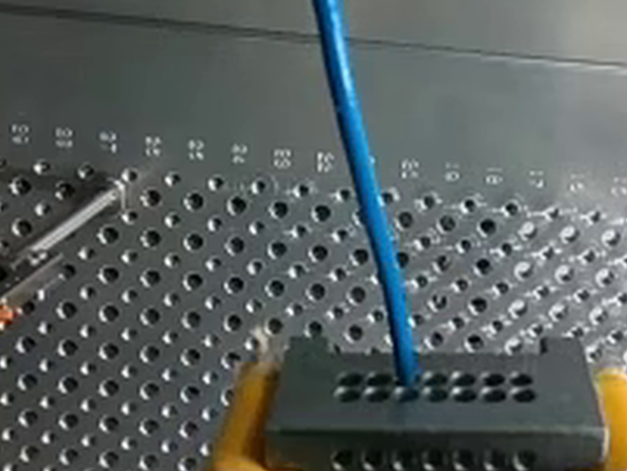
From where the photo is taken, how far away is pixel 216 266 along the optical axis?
466mm

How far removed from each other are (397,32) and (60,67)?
15.3 cm

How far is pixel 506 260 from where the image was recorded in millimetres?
447

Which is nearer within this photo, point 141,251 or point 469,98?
point 469,98

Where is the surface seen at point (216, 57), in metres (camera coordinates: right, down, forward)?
(-0.043, -0.080, 0.435)

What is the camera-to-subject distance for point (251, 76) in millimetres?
436

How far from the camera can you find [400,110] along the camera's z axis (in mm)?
433

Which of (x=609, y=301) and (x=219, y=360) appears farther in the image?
(x=219, y=360)

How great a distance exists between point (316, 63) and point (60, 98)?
0.387 feet

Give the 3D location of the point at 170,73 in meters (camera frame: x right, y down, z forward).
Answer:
(-0.064, -0.073, 0.439)

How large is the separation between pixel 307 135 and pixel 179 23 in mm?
75

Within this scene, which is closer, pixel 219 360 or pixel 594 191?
pixel 594 191

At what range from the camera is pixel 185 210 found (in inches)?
17.96

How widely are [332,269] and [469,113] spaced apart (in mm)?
100

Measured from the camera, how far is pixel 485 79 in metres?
0.425

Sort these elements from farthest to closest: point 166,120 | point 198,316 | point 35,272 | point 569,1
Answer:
1. point 198,316
2. point 166,120
3. point 569,1
4. point 35,272

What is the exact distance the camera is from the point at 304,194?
451 millimetres

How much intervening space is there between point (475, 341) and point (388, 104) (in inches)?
5.01

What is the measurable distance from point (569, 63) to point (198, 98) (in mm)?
170

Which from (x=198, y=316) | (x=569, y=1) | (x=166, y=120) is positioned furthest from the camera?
(x=198, y=316)

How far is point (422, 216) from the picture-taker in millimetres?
446

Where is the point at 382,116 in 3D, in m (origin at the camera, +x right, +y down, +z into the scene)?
(0.032, -0.055, 0.434)

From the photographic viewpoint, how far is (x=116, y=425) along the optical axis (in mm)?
494
